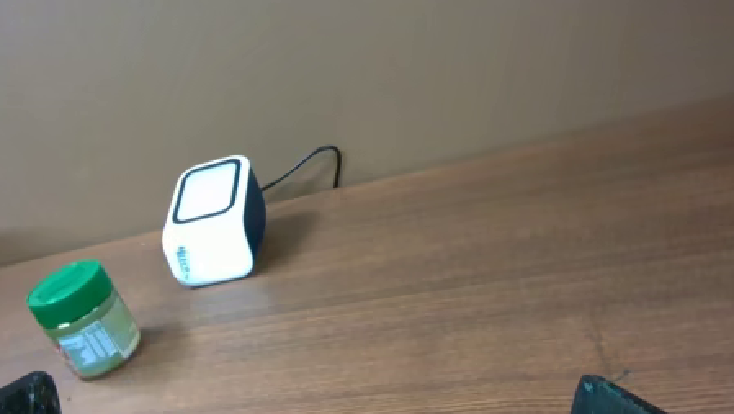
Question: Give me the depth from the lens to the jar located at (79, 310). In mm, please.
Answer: about 428 millimetres

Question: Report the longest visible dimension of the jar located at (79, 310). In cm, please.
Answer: about 10.0 centimetres

